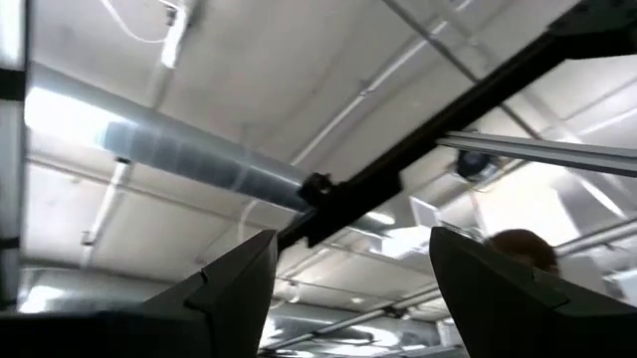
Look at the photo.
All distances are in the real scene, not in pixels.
the spot at pixel column 240, row 226–the spot at pixel column 149, row 225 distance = 0.87 meters
the spot at pixel column 70, row 187–the spot at pixel column 398, row 46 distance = 2.75 meters
the spot at pixel column 102, row 209–the spot at pixel column 253, row 311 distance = 3.41 meters
sensor-to-spot at pixel column 186, row 267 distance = 3.87 meters
